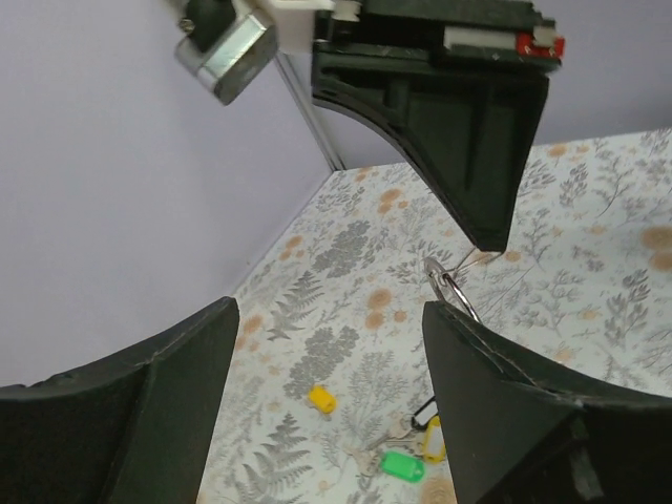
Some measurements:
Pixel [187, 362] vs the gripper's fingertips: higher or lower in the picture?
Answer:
lower
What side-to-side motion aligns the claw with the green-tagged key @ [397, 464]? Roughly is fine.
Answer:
right by 6 cm
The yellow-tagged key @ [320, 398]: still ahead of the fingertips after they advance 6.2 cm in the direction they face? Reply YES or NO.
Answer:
YES
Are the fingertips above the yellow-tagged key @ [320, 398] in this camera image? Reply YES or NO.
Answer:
YES
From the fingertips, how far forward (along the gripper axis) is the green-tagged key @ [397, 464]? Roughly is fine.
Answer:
2 cm
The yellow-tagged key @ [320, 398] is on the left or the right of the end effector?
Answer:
left
